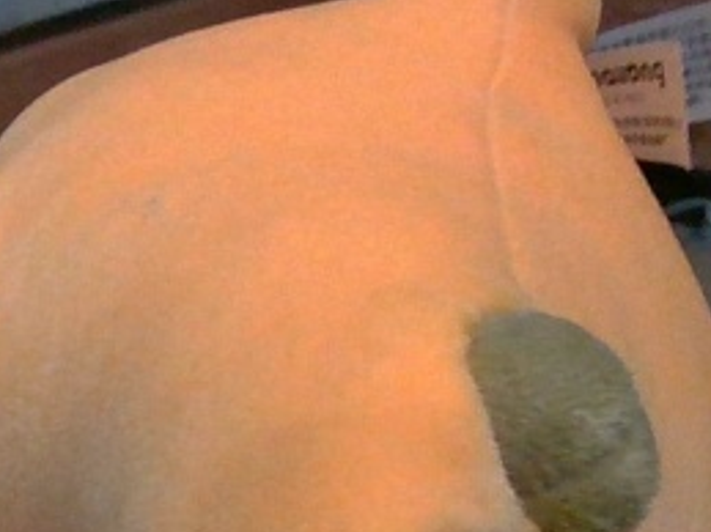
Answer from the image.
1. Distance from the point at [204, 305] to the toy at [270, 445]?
2.0 centimeters
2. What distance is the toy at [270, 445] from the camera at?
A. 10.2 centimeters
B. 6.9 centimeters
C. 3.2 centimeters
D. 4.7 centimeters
B
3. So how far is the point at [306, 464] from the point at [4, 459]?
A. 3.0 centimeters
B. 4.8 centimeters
B
